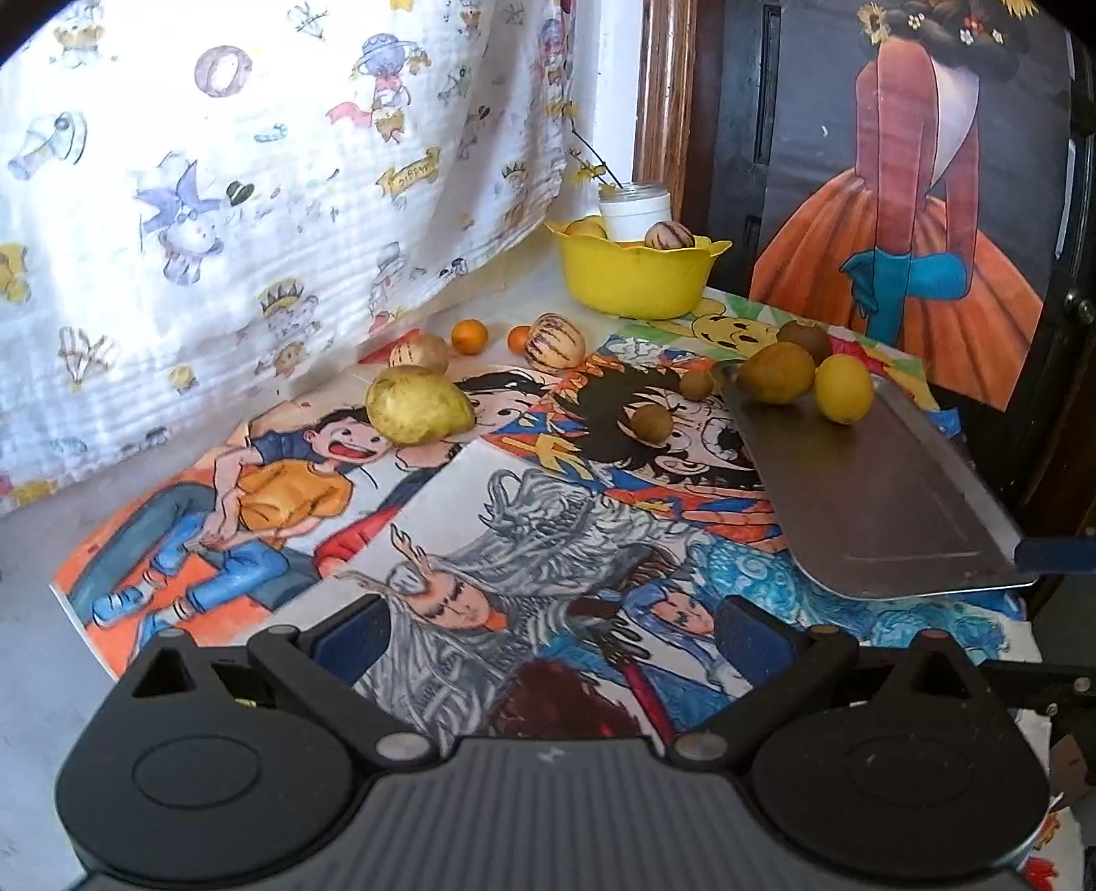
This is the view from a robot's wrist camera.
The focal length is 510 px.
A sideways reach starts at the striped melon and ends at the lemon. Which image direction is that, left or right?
Right
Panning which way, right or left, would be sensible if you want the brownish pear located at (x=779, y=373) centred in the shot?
Right
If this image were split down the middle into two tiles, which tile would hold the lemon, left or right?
Right
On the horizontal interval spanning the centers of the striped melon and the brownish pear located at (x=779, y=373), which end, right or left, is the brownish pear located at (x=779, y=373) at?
Right
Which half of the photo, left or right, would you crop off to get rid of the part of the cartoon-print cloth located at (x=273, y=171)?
Left
